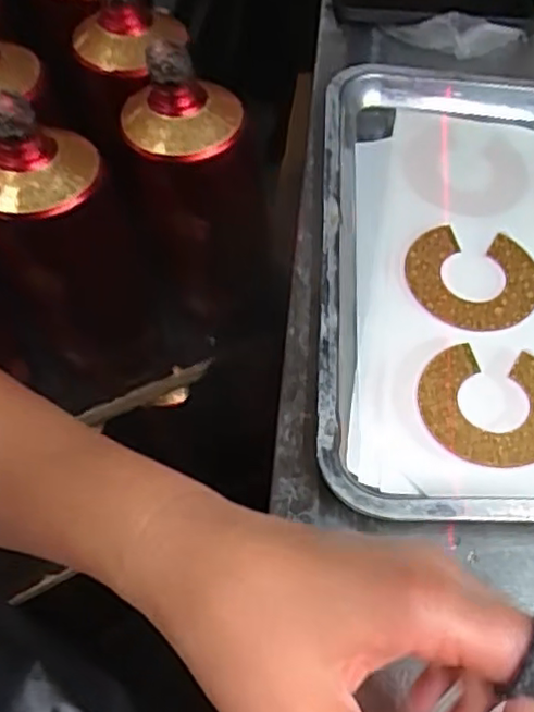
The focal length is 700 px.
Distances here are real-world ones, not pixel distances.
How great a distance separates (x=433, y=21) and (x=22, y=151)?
317mm

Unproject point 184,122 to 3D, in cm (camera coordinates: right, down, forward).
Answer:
(-4.4, -13.4, 47.8)

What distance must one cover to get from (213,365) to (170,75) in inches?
8.67

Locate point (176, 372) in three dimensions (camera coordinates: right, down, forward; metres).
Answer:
(-0.067, 0.020, 0.584)

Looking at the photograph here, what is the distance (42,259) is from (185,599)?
34.4cm

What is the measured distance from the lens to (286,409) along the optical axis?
378 mm

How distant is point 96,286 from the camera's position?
505mm

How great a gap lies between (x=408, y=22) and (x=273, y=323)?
26.1cm

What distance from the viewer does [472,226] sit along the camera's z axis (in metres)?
0.466

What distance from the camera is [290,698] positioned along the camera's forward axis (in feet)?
0.578

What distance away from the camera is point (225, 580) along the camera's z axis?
19.5 cm

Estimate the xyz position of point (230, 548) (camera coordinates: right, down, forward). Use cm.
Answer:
(-1.1, 5.7, 20.3)

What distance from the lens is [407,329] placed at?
0.408 m

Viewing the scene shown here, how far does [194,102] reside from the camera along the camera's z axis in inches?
19.03

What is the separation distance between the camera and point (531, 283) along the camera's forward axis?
16.90 inches

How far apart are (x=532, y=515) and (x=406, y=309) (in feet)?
0.500

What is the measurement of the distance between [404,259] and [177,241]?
160 mm

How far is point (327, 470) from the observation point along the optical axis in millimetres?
338
